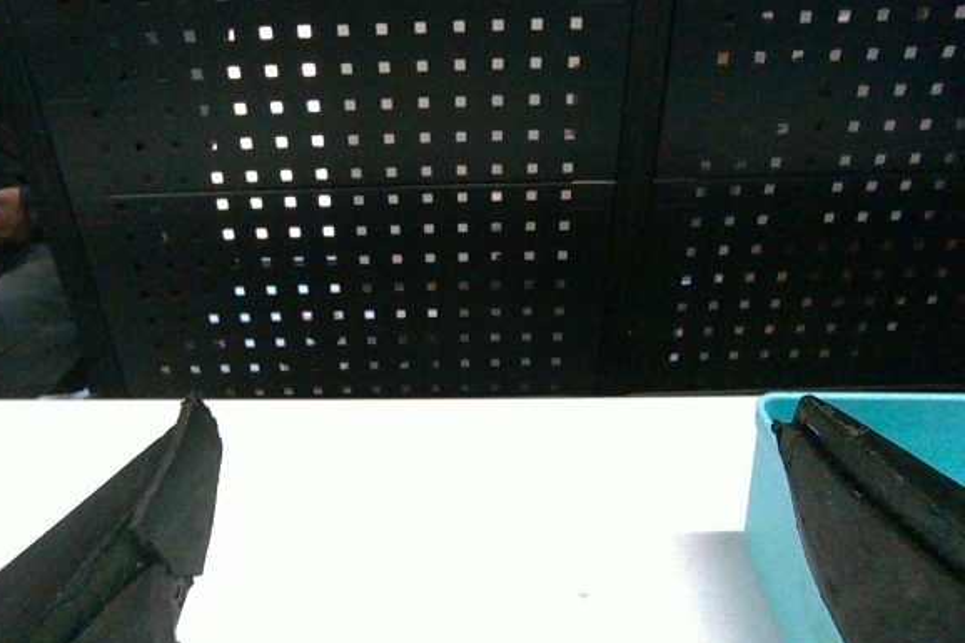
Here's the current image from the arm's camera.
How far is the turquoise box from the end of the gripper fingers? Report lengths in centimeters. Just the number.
38.8
